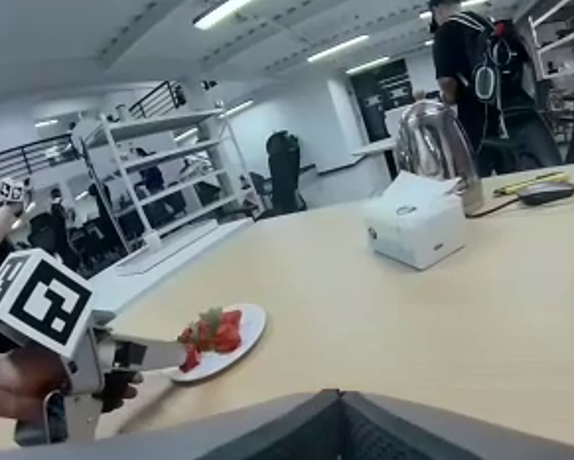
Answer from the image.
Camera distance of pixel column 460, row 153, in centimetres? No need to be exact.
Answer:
Pixel column 460, row 153 sits about 45 centimetres away.
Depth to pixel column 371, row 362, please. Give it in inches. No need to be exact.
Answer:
I'd say 10 inches.
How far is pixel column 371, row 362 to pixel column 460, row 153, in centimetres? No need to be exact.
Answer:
About 39 centimetres.
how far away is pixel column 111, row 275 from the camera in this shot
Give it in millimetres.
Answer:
The depth is 1173 millimetres.
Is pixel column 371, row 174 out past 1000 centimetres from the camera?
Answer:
No
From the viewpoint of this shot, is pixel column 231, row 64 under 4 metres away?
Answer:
No
